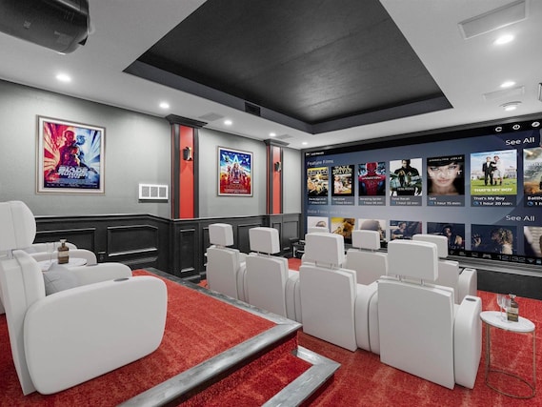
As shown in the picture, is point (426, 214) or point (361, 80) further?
point (426, 214)

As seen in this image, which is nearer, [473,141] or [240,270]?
[240,270]

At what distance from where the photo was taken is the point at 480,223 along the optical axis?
5.56 m

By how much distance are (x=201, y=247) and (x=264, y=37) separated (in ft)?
13.1

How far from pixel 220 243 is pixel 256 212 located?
316cm

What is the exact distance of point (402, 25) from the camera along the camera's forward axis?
8.27 ft

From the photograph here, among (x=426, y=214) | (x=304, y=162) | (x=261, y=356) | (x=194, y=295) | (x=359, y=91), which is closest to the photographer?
(x=261, y=356)

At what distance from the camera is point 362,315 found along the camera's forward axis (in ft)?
9.06

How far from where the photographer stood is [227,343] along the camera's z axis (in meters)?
2.02

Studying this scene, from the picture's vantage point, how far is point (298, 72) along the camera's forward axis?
4.03 meters

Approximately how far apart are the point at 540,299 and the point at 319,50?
513 cm

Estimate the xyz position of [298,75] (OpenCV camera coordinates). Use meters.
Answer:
(0.40, -1.83, 4.12)

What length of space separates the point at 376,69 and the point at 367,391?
3.80 metres

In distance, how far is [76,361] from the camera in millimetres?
1480

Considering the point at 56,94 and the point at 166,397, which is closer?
the point at 166,397

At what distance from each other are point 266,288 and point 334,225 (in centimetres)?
458

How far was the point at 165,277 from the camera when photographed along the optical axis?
3691 mm

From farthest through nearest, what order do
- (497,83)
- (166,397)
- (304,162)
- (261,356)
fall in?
(304,162), (497,83), (261,356), (166,397)

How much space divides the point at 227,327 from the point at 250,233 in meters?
1.58

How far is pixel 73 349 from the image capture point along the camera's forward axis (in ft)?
4.77

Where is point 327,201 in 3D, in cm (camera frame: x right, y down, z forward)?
(155, -5, 792)

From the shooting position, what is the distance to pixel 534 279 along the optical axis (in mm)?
4616

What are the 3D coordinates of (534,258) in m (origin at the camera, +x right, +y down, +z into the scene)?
(4.61, 0.96, 4.99)
